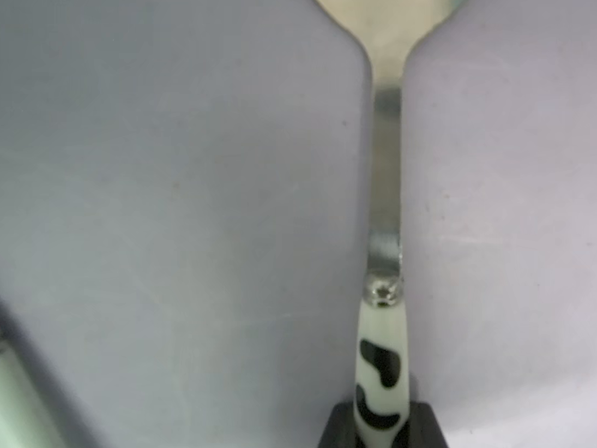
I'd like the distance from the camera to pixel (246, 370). 9.5cm
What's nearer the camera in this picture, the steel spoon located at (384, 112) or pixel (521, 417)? the steel spoon located at (384, 112)
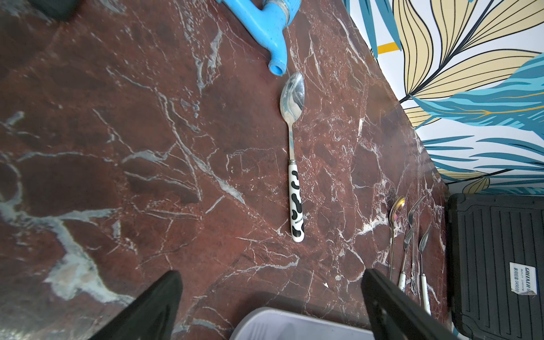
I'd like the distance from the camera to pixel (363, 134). 34.2cm
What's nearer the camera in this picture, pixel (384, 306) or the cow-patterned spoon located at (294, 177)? pixel (384, 306)
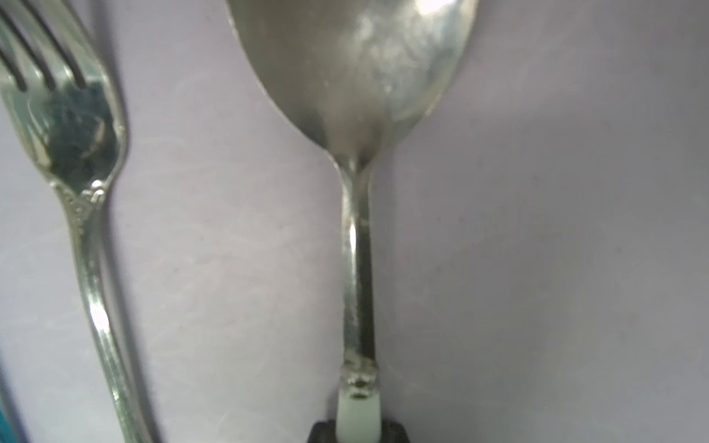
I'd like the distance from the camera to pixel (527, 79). 6.7cm
